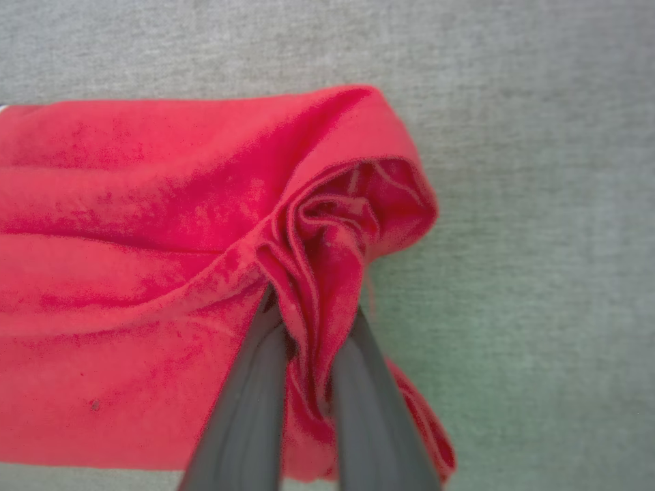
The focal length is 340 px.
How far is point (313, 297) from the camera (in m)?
0.08
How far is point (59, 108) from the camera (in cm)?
10.3
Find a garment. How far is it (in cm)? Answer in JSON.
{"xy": [89, 226], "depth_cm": 10.4}
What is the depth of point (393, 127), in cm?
8.2
